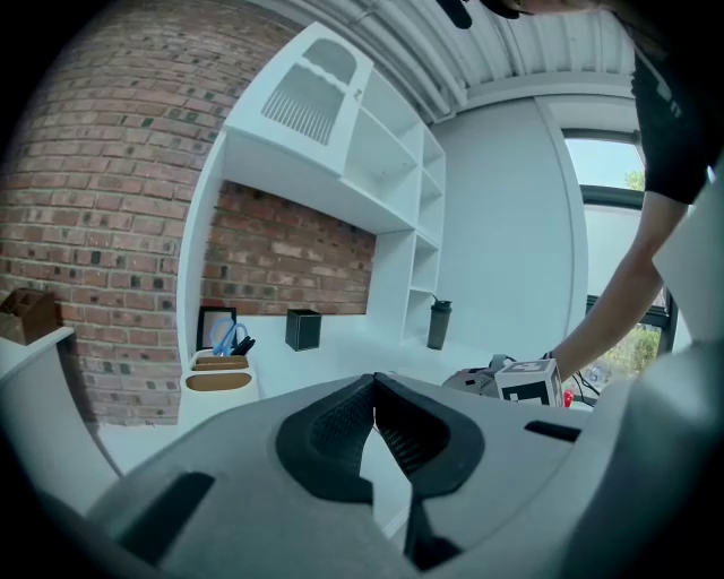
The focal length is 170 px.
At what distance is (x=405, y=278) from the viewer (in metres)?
0.709

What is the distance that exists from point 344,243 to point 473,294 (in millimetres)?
840

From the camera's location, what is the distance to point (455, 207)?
1085 mm

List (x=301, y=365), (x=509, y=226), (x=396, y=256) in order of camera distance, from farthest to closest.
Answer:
(x=509, y=226) > (x=396, y=256) > (x=301, y=365)

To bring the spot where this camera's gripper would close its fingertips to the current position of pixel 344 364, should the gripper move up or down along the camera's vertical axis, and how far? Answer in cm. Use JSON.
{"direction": "down", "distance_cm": 16.1}

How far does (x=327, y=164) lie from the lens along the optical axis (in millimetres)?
357

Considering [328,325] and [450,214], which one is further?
[450,214]

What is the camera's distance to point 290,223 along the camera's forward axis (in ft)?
2.020

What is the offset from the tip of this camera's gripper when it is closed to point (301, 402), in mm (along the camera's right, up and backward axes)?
(-39, -1, 39)

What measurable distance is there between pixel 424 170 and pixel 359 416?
36.93 inches

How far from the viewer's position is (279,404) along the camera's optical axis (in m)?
0.067

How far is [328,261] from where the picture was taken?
0.760 metres

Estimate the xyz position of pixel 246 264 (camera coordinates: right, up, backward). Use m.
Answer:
(-0.423, 0.090, -0.526)

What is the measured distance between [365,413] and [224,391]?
0.154 m

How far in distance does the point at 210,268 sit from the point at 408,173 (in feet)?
2.926

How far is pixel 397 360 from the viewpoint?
0.540 meters

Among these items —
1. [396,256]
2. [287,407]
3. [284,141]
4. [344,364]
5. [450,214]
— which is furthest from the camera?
[450,214]

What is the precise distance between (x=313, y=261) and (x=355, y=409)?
693 millimetres

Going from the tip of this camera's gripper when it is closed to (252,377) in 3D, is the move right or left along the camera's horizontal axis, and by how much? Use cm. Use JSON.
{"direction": "left", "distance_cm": 15.1}

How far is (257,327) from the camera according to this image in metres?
0.507

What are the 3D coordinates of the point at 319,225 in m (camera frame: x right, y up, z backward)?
(-0.204, 0.279, -0.703)

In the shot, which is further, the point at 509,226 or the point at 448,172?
the point at 448,172

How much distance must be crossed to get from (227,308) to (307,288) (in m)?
0.320

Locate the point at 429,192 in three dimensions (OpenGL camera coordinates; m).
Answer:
(0.361, 0.559, -0.878)

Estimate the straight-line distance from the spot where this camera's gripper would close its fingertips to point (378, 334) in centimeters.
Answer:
69.9

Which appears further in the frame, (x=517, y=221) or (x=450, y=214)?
(x=450, y=214)

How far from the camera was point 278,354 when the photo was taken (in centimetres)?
44.5
